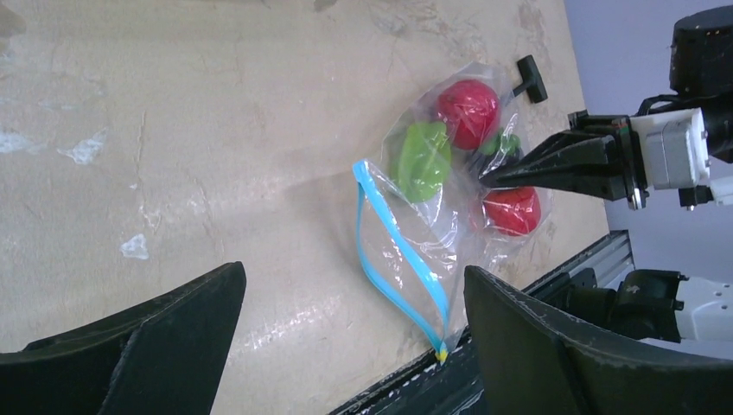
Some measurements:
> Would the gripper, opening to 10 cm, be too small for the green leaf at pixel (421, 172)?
No
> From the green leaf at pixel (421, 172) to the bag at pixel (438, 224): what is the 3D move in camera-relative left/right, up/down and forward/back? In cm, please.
2.9 cm right, then 5.3 cm down, then 7.0 cm forward
